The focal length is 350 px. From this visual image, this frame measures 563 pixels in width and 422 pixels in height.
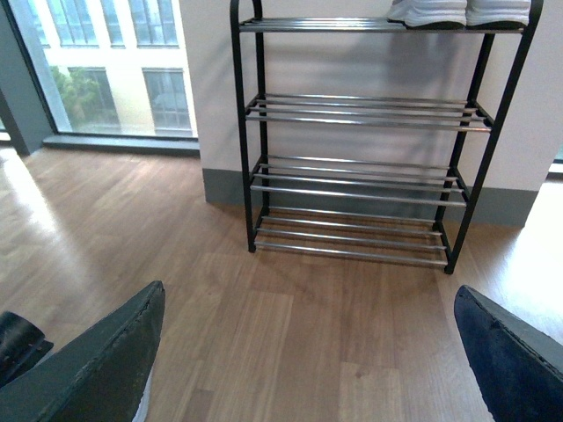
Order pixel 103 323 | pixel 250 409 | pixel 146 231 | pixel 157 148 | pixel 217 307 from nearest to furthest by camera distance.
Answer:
pixel 103 323, pixel 250 409, pixel 217 307, pixel 146 231, pixel 157 148

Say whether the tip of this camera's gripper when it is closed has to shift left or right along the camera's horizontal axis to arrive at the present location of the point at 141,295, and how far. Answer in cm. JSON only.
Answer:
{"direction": "left", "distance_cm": 4.4}

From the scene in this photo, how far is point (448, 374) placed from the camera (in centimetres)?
62.8

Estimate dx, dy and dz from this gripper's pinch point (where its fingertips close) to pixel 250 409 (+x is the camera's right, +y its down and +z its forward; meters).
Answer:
(-0.061, 0.306, 0.488)

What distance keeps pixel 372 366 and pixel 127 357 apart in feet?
2.14

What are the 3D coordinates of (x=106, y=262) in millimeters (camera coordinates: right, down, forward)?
(-457, 123, 906)

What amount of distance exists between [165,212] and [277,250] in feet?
1.33

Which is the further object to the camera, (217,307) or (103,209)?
(103,209)

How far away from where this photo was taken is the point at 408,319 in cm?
73.1

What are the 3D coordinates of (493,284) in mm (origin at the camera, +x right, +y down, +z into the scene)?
(492, 161, 806)

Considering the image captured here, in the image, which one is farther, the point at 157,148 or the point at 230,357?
the point at 157,148

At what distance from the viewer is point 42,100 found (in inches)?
59.64

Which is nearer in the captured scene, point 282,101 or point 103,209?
point 282,101

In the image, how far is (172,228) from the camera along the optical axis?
1029mm

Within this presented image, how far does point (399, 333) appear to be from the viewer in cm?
70.3

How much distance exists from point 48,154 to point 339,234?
52.11 inches

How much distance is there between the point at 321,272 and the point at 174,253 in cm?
39.0

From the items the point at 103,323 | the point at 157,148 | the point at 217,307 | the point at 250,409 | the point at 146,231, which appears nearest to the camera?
the point at 103,323

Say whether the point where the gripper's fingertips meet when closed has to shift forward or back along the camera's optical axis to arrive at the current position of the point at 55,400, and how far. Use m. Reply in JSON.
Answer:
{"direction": "back", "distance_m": 0.042}

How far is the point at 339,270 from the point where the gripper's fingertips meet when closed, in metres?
0.78

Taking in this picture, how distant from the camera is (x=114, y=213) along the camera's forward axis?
1103 millimetres

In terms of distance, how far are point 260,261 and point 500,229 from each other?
0.69m

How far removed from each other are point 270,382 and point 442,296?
42.8cm

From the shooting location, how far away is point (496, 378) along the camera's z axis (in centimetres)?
8.1

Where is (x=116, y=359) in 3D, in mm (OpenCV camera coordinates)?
(-35, 31, 74)

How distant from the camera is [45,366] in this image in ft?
0.22

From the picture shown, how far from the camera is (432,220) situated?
3.310ft
